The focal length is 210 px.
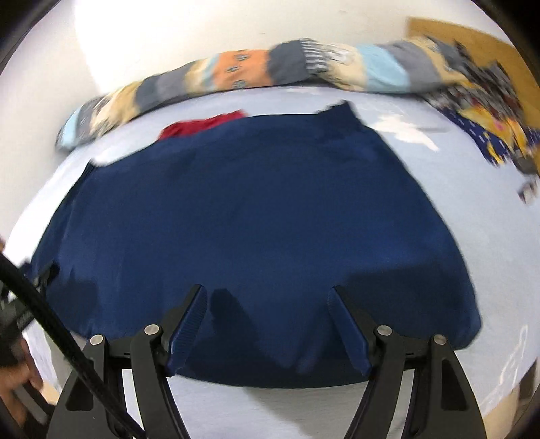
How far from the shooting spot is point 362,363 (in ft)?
0.200

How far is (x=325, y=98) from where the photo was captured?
406 mm

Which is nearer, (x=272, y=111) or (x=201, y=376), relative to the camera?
(x=201, y=376)

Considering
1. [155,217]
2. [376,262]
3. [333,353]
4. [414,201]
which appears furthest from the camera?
[155,217]

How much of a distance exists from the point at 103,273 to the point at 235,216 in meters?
0.149

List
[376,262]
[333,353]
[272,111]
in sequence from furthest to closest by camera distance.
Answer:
1. [272,111]
2. [376,262]
3. [333,353]

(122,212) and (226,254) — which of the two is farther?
(122,212)

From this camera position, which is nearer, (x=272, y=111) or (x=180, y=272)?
(x=180, y=272)

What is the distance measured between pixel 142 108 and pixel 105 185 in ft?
1.683

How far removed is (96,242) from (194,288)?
0.180 m

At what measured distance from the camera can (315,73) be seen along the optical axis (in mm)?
434

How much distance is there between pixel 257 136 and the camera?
24.2 cm

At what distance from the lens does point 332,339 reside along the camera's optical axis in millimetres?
106

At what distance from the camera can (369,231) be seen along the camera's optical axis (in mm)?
146

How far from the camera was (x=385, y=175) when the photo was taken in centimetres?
18.2

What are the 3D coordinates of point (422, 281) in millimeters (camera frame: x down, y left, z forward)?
(35, -112, 114)

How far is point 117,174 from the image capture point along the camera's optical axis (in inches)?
10.60

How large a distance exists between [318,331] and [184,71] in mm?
756

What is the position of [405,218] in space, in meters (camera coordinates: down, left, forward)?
(-0.012, -0.118, 0.147)

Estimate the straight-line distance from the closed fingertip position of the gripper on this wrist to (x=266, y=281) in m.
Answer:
0.006

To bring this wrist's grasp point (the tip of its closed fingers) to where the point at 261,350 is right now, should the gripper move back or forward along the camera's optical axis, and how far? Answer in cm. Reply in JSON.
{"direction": "back", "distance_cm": 2.0}

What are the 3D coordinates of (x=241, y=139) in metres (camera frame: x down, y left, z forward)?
(-0.117, 0.031, 0.243)

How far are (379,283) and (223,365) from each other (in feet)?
0.376

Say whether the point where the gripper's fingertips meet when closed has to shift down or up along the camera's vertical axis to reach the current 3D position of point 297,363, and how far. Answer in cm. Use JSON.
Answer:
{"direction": "down", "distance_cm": 4.0}

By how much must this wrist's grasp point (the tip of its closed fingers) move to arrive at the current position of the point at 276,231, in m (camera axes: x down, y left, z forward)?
(-0.037, -0.007, 0.024)

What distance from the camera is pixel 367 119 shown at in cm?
30.9

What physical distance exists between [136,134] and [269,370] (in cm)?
62.3
